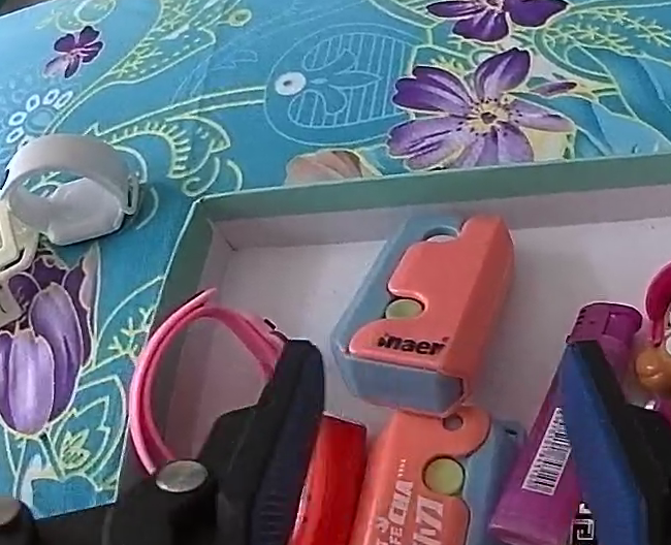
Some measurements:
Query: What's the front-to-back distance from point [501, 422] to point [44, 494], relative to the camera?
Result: Roughly 42 mm
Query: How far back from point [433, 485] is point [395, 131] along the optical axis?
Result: Roughly 96 mm
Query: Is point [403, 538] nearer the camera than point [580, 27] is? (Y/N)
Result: Y
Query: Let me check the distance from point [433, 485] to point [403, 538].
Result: Roughly 17 mm
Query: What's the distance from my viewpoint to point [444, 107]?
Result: Roughly 255 mm
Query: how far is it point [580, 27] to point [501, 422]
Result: Roughly 191 mm
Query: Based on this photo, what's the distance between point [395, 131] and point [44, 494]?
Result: Roughly 201 mm
